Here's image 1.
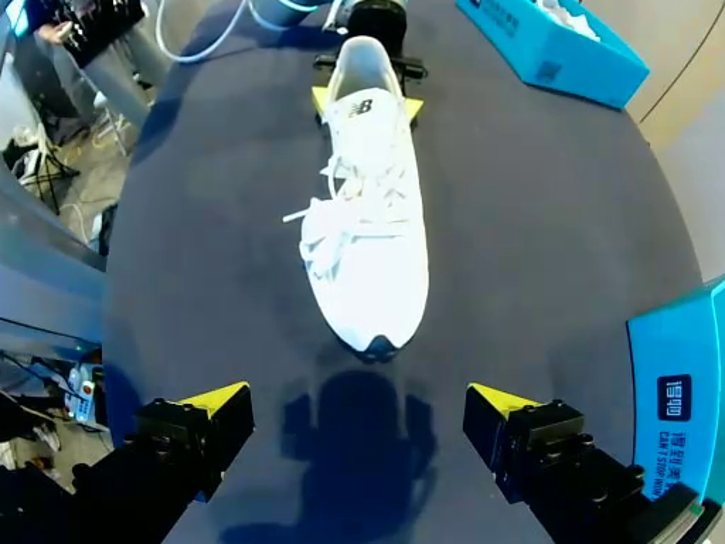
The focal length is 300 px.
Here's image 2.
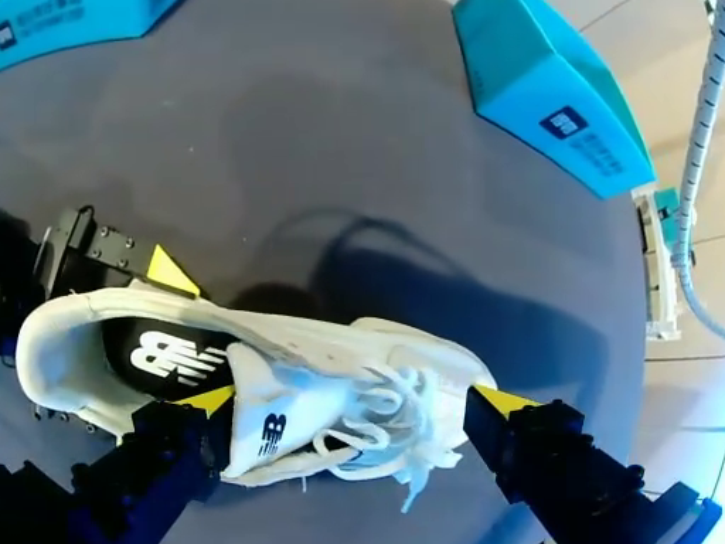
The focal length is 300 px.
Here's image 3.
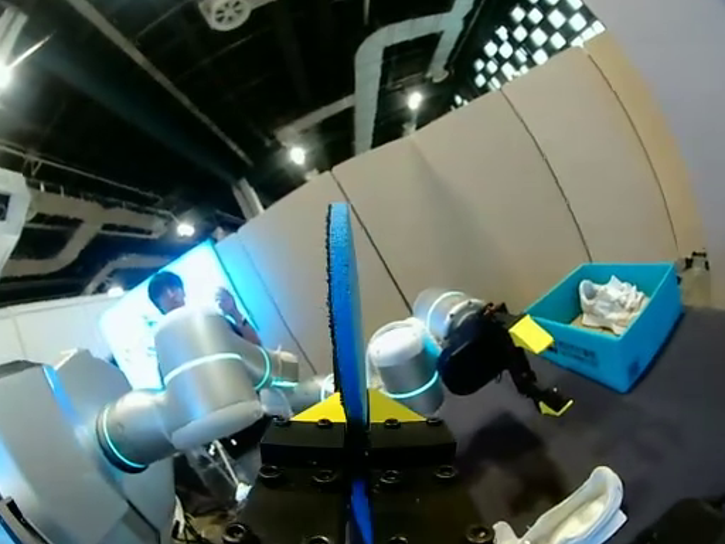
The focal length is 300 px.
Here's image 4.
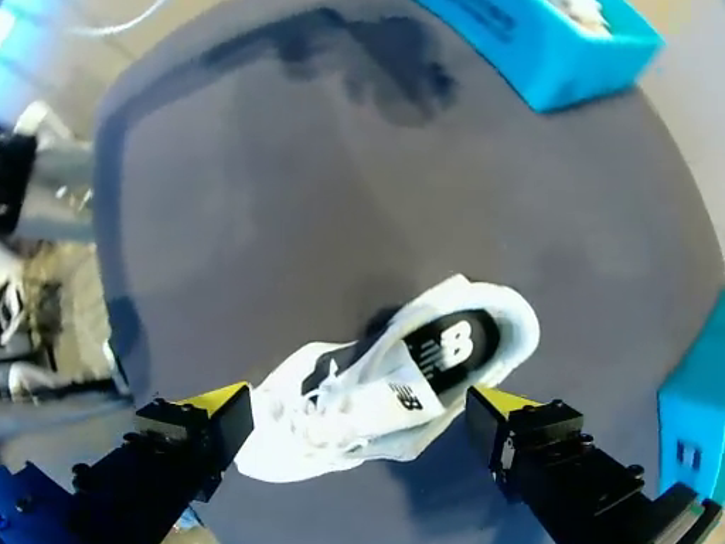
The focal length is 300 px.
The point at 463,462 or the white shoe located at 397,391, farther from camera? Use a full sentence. Checking the point at 463,462 against the white shoe located at 397,391, the farther from the camera turns out to be the point at 463,462.
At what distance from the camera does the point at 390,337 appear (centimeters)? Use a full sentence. The camera sees the point at 390,337 at a depth of 18.5 cm.
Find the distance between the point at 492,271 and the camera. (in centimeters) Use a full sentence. The depth at the point at 492,271 is 27.5 cm.
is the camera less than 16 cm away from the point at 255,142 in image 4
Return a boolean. false
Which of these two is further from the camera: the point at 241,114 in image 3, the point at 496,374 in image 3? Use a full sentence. In terms of distance to the camera, between the point at 241,114 in image 3 and the point at 496,374 in image 3 the larger belongs to the point at 241,114 in image 3.
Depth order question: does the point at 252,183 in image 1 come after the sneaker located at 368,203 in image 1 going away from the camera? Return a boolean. true
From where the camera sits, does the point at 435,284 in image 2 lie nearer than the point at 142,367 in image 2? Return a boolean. false
